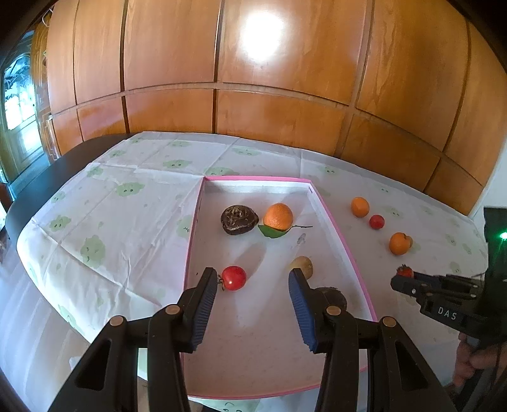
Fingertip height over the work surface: 8 cm
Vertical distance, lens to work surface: 20 cm
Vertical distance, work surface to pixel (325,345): 12 cm
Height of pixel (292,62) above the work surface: 25 cm
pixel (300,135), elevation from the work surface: 3 cm
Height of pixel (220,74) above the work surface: 19 cm
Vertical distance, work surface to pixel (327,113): 12 cm
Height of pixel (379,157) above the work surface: 4 cm
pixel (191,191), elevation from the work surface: 0 cm
